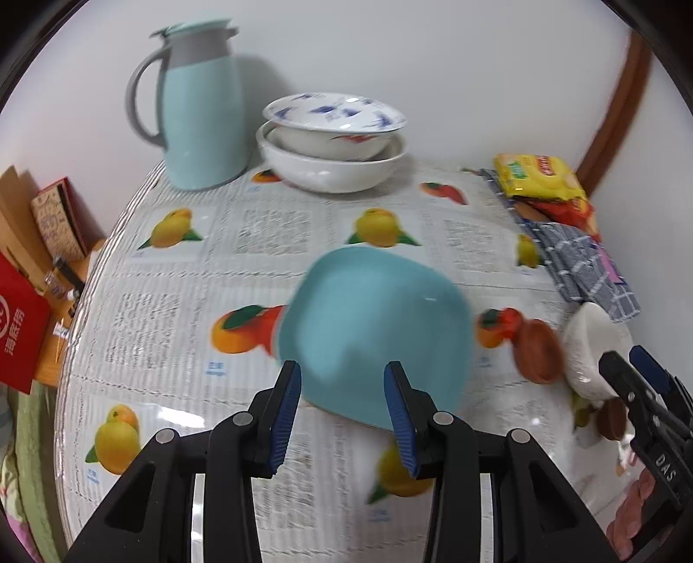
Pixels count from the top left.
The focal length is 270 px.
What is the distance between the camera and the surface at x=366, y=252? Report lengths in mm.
Somewhere near 229 millimeters.
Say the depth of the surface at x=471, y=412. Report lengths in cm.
I'd estimate 20.0 centimeters.
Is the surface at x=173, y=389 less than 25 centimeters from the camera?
Yep
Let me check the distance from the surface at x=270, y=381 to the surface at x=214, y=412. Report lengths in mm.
~51 millimeters
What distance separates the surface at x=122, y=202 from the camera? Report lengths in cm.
About 39.6 centimeters.
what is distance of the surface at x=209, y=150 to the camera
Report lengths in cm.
Somewhere near 26.9 centimeters.
